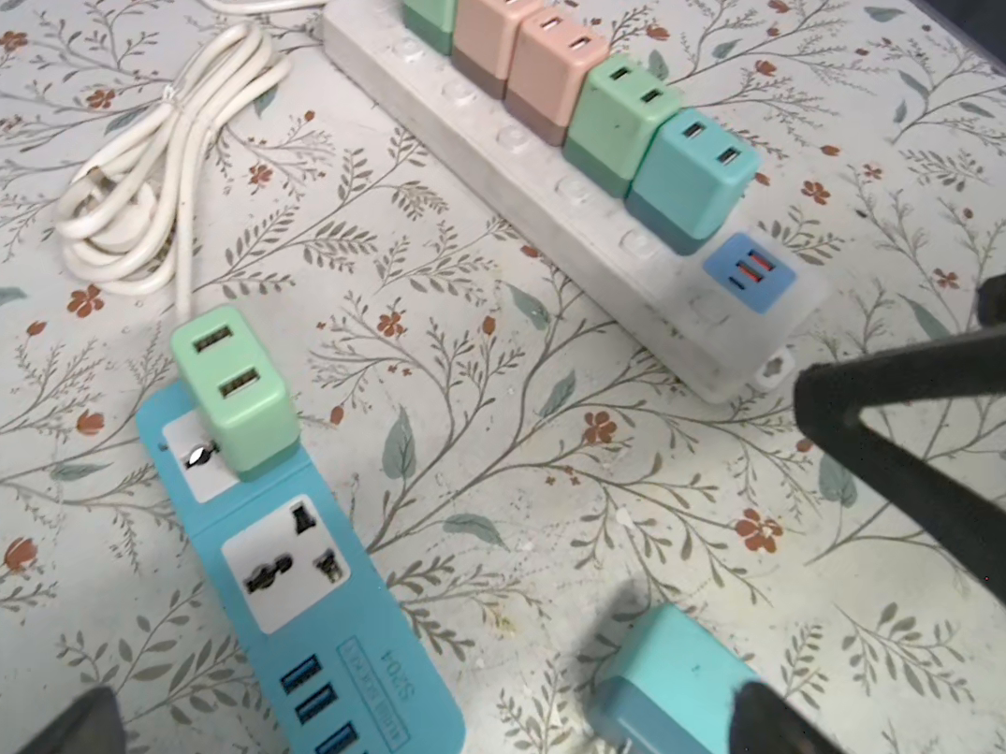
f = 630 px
> If this photo were flipped vertically, which side would the blue power strip @ (x=352, y=682) be on, left or right?
left
> Would a rightward swipe starting at the plug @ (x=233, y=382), as seen by the camera, head toward the light-blue square socket block @ (x=663, y=702)?
yes
> On the horizontal interval spanning the centers of the long white power strip @ (x=714, y=327) and the plug, which end, right or left, is the plug at?
left
> After a 180-degree roll of the camera about its lens axis, is the blue power strip @ (x=352, y=682) pictured to the left or right of the light-blue square socket block @ (x=663, y=702)?
right
> To centre the long white power strip @ (x=714, y=327) in the photo, should the long white power strip @ (x=714, y=327) be slid right or left, as seen from the camera?
left
